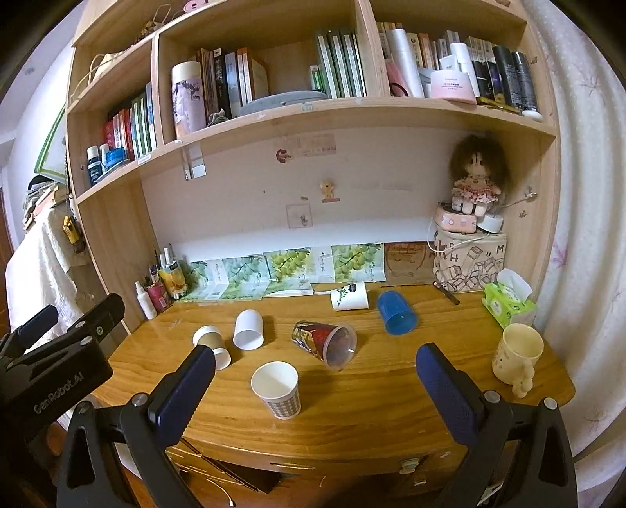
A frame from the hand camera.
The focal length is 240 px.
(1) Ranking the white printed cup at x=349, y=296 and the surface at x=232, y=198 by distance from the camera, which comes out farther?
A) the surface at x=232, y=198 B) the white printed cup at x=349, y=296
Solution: A)
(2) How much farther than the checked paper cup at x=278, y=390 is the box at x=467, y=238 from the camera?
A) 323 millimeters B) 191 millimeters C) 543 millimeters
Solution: B)
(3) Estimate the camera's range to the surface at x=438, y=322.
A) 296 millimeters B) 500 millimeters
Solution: B)
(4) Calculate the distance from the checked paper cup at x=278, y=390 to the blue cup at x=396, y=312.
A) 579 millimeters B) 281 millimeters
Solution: B)
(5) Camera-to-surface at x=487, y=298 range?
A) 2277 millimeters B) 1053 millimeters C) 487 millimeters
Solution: C)
